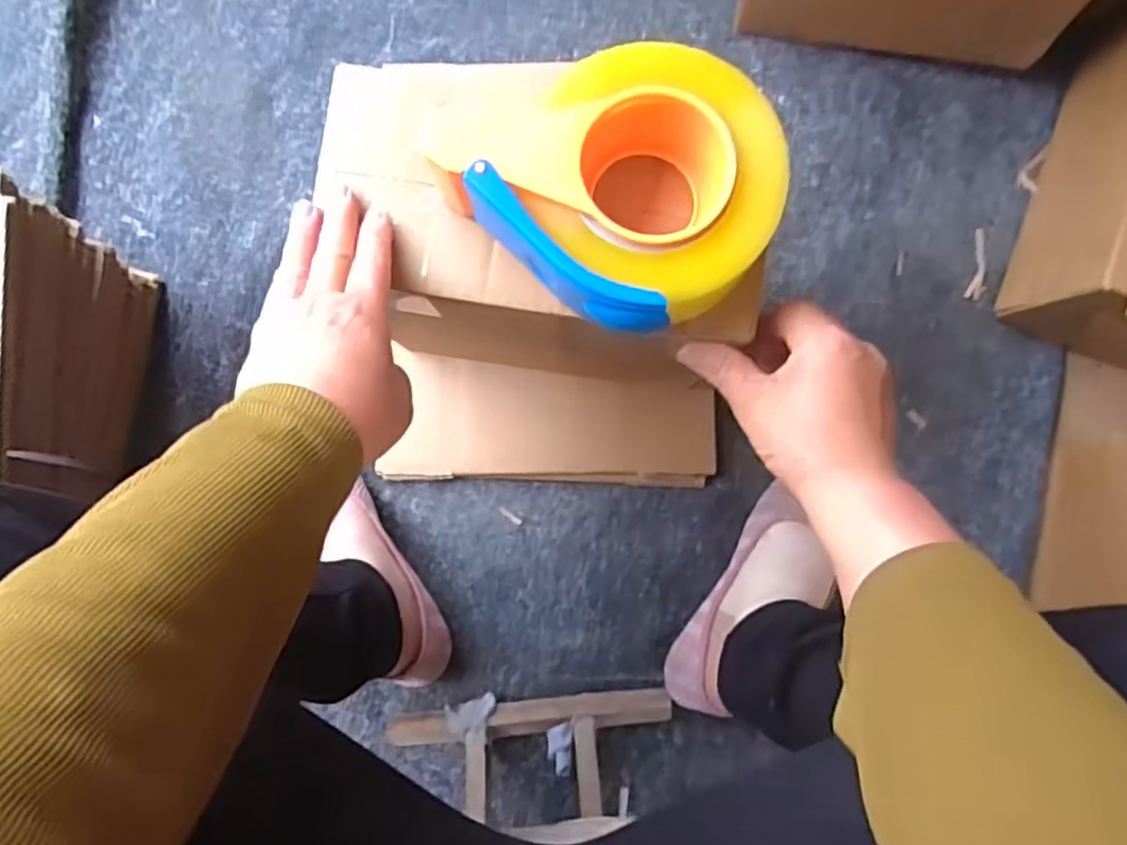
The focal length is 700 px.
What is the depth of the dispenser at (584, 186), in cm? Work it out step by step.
Edge pixels: (423, 149), (789, 149)
Physical size: about 19.3 cm
Size in pixels = 789 - 423 = 366 px
Distance = focal length * physical size / size in pixels = 700 * 19.3 / 366 = 36.9 cm
